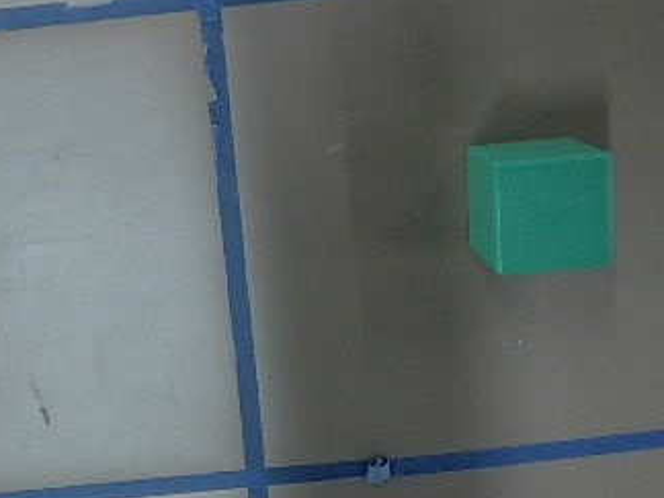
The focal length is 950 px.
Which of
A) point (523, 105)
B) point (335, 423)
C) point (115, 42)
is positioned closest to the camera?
point (115, 42)

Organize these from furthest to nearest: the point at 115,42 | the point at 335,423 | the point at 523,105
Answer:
the point at 335,423
the point at 523,105
the point at 115,42

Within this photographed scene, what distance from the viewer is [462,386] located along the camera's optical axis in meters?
0.485

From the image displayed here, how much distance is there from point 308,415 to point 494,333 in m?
0.100

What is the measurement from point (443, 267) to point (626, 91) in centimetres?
11.6

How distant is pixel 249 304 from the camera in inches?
18.20

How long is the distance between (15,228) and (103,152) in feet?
0.186

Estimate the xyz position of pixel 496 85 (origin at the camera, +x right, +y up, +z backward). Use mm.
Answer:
(75, 76, -449)

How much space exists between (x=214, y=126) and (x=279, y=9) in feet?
0.200

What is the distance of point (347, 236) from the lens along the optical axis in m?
0.459

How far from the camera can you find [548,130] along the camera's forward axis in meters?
0.457

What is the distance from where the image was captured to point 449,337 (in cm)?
47.7

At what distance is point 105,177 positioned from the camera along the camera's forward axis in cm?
43.9

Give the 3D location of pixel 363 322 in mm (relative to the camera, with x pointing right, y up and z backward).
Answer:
(15, -36, -471)

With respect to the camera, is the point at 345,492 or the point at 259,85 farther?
the point at 345,492

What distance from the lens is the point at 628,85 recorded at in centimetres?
45.5

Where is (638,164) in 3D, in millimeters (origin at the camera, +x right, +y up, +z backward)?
(142, 40, -465)

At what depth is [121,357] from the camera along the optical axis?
0.462 meters

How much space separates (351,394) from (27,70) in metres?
0.222

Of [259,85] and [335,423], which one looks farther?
[335,423]

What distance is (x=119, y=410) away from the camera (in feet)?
1.539

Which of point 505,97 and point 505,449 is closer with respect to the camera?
point 505,97

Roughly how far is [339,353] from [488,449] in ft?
0.303
